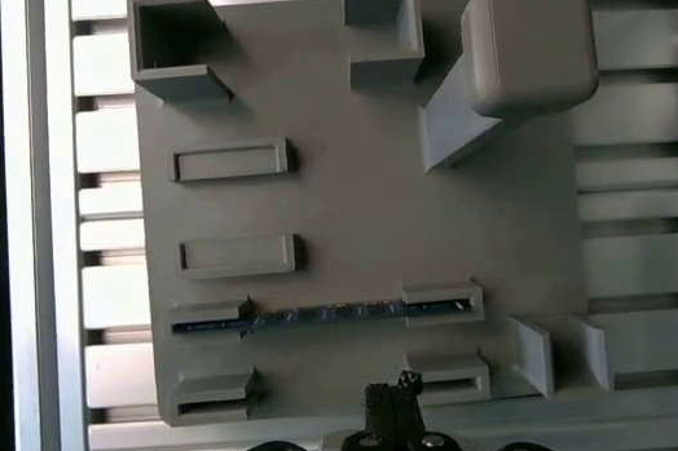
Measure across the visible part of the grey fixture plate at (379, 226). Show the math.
True size ≈ 21.7 cm
Opposite edges: (145, 221), (576, 187)
Apparent size = √((576 - 145)² + (221 - 187)²) = 432 px
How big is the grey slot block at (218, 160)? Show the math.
True size ≈ 5.6 cm
Opposite edges: (170, 165), (287, 154)
Apparent size = √((287 - 170)² + (165 - 154)²) = 118 px
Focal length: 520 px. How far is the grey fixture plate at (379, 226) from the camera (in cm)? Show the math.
Depth = focal length · true size / apparent size = 520 · 21.7 / 432 = 26.1 cm
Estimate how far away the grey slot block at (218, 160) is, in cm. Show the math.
Depth = focal length · true size / apparent size = 520 · 5.6 / 118 = 24.7 cm
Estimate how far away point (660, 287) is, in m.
0.264
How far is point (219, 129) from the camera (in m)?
0.256
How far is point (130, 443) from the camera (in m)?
0.254
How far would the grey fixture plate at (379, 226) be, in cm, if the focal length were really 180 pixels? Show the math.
Depth = focal length · true size / apparent size = 180 · 21.7 / 432 = 9.0 cm
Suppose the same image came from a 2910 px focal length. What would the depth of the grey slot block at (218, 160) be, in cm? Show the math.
Depth = focal length · true size / apparent size = 2910 · 5.6 / 118 = 138.1 cm
